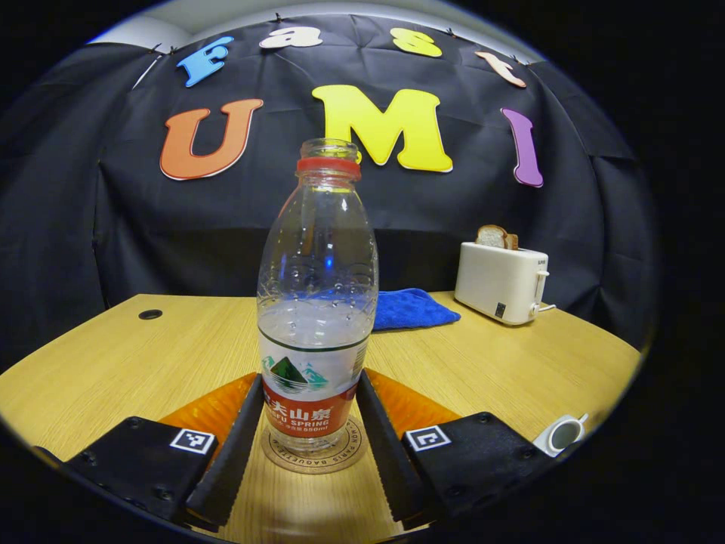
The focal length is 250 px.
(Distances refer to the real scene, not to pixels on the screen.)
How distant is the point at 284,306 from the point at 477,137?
71.3cm

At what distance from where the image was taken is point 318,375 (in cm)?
9.9

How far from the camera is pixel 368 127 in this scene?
1.500 feet

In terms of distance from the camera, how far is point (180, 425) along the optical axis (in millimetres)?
62

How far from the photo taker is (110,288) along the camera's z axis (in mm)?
393

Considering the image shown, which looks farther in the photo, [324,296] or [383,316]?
[383,316]

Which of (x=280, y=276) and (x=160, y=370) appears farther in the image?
(x=160, y=370)

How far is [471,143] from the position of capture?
0.521 metres

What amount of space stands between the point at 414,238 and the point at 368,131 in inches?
11.57

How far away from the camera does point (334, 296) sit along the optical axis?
10.0 centimetres

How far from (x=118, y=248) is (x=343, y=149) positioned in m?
0.711

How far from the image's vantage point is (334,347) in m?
0.100

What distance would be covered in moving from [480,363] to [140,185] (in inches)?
32.38

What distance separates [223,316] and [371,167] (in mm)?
452

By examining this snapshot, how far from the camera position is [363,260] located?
0.106 meters

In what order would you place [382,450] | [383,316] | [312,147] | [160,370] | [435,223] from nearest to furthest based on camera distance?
[382,450]
[312,147]
[160,370]
[383,316]
[435,223]

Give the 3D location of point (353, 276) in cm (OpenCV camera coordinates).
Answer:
(-0.4, 0.2, 10.4)

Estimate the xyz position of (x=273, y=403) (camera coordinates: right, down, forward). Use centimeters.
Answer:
(-4.6, 8.4, 10.9)

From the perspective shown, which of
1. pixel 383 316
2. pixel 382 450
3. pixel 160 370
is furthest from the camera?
pixel 383 316

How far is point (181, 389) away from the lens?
166 mm

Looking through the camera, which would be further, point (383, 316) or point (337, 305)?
point (383, 316)

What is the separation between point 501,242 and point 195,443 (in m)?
0.541

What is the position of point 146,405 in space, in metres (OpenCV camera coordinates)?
(-0.193, 0.147, 0.123)
